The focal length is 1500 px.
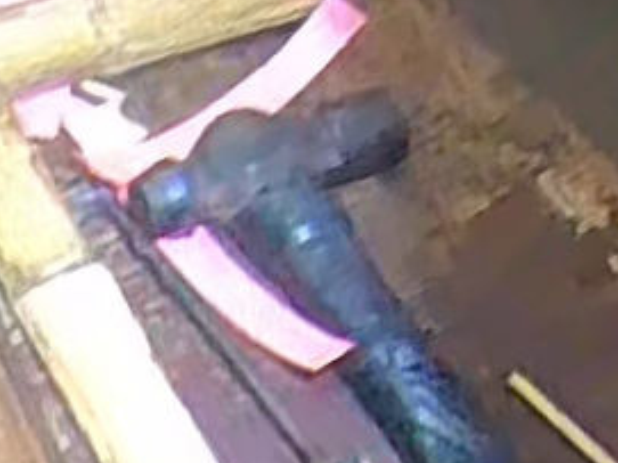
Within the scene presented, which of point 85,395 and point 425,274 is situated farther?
point 425,274

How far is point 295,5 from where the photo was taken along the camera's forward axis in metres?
0.595

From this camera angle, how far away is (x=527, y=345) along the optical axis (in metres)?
0.528

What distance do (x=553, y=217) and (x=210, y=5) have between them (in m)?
0.153

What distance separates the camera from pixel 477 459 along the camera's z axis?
47.8cm

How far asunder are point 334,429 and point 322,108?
0.135 metres

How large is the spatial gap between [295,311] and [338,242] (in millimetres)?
28

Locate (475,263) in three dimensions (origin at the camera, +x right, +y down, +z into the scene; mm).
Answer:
(59, 12, 546)

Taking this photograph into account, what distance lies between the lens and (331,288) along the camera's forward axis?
0.513 m

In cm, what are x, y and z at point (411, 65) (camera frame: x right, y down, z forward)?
(4.0, -6.6, 61.1)

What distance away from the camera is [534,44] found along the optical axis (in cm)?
182.2

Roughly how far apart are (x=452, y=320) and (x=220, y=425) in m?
0.093

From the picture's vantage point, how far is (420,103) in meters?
0.603

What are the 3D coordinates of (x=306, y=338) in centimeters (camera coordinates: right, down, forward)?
(-0.1, 3.6, 50.5)

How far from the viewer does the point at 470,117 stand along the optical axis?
59.6 cm

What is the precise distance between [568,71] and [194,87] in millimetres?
1254

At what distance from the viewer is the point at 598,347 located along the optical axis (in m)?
0.535

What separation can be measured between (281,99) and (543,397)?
150 mm

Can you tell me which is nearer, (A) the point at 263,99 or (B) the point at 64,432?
(B) the point at 64,432

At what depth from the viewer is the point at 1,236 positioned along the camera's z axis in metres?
0.517
